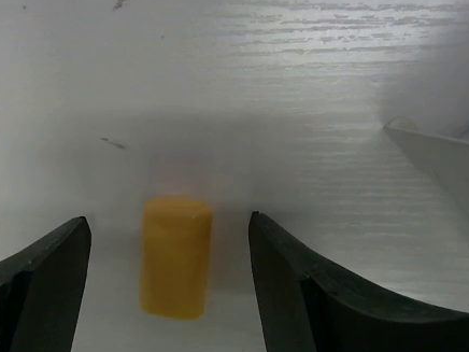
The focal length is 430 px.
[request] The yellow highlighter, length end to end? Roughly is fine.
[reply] 43mm.
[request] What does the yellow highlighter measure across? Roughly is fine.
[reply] 23mm.
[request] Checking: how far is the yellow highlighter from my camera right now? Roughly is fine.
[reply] 146mm.
